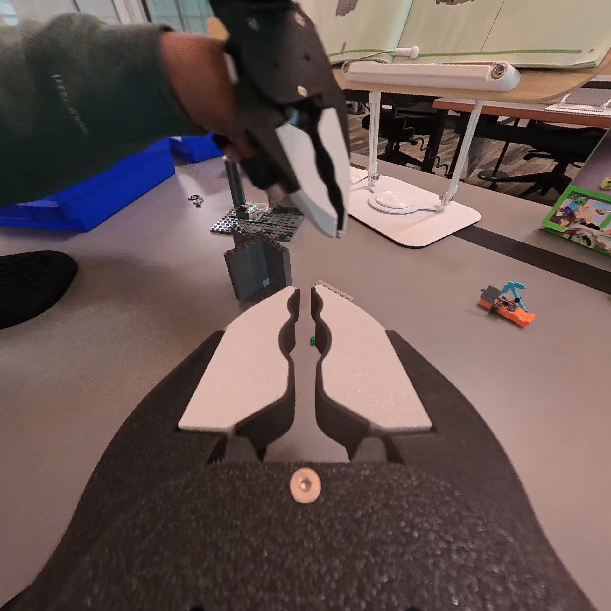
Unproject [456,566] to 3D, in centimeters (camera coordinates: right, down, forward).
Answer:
(2.4, 4.1, 4.0)

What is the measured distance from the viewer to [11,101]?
7.69 inches

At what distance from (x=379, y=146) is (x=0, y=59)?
3614mm

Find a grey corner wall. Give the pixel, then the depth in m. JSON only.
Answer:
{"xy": [258, 274], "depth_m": 0.275}

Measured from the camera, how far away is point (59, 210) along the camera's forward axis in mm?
362

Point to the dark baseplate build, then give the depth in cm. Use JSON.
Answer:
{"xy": [260, 224], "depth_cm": 39.4}

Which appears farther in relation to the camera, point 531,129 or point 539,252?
point 531,129

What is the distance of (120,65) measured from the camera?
185 mm

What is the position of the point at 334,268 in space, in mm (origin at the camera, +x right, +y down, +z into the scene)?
(36, -45, 317)

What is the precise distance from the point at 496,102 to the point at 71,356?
179.9 cm

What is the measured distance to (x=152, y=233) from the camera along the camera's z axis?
0.39m

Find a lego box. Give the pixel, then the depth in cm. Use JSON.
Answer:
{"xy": [581, 219], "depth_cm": 32.3}

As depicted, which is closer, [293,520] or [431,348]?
[293,520]

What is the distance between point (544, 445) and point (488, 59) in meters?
0.35

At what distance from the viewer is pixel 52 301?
283 mm

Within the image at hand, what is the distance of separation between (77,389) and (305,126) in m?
0.28

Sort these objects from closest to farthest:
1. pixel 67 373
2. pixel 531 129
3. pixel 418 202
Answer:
pixel 67 373, pixel 418 202, pixel 531 129

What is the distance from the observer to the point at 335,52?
13.85 inches

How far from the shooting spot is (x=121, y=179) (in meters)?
0.45

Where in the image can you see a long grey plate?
(334,290)

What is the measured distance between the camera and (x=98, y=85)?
0.630 feet
